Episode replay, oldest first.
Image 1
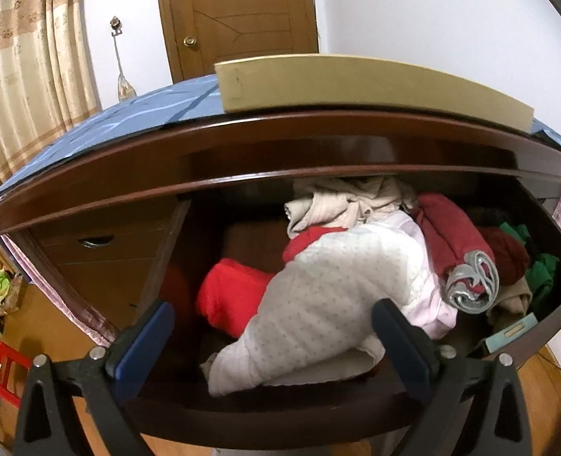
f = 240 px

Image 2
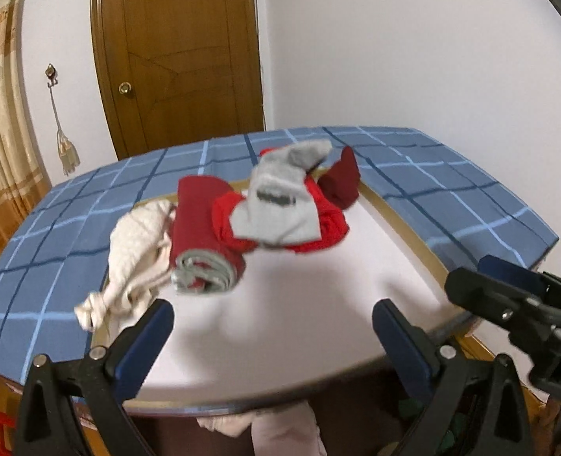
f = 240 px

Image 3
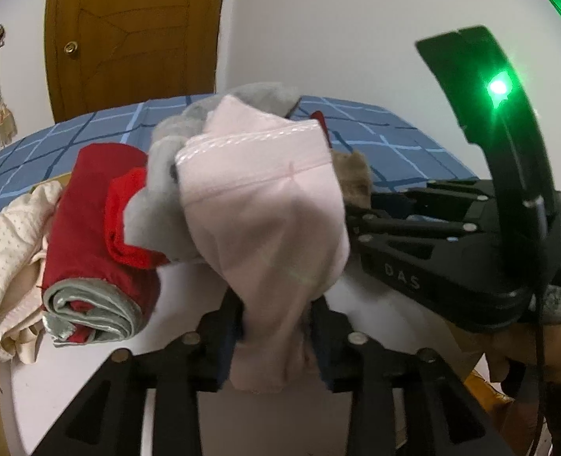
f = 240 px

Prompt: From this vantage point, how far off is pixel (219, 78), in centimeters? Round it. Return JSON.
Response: {"value_cm": 101}

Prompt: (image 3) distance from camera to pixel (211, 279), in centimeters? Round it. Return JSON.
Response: {"value_cm": 13}

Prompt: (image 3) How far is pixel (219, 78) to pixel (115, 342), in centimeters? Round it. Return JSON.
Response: {"value_cm": 125}

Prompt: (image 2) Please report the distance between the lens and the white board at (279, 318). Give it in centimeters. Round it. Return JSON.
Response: {"value_cm": 16}

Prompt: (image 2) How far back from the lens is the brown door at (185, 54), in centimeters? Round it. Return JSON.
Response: {"value_cm": 80}

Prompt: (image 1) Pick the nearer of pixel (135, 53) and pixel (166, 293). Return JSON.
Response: {"value": "pixel (166, 293)"}

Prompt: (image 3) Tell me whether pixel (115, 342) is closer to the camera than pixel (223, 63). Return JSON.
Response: {"value": true}

